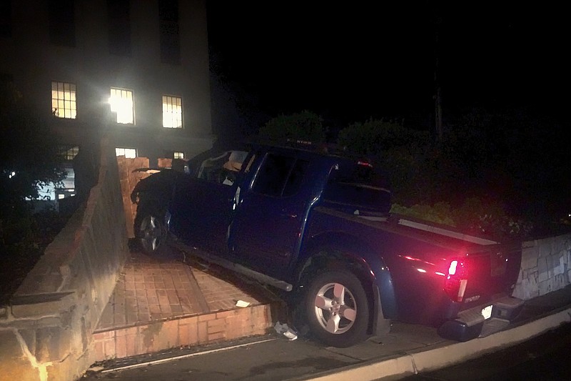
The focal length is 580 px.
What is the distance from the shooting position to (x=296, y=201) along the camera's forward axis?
656 cm

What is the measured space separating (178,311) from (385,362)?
7.43 feet

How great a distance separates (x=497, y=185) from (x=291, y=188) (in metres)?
6.63

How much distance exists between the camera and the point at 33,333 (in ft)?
14.7

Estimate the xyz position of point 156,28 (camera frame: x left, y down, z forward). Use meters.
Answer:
(4.94, -6.21, 22.12)

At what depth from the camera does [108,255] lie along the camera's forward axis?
6820mm

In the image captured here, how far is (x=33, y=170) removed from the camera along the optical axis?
32.6ft

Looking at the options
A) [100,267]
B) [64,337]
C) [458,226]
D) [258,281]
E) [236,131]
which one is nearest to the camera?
[64,337]

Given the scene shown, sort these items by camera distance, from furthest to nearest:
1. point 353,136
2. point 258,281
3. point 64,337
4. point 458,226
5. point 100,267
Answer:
point 353,136 → point 458,226 → point 258,281 → point 100,267 → point 64,337

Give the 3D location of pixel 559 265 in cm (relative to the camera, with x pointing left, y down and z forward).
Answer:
(-491, 134, 1036)

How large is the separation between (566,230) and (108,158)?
8583 mm

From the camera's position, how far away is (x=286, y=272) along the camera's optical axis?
6.58 m

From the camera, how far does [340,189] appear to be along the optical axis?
6730 millimetres

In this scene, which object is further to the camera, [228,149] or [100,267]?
[228,149]

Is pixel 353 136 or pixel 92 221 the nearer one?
pixel 92 221

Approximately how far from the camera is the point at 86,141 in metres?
13.3

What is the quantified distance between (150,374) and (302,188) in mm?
2584

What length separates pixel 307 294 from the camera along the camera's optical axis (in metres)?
6.38

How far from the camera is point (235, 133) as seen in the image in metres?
36.3

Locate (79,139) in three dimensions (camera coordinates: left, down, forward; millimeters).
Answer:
(7198, -1771, 20188)

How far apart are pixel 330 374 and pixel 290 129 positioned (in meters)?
10.4

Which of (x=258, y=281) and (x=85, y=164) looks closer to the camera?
(x=258, y=281)

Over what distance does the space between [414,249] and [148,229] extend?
169 inches
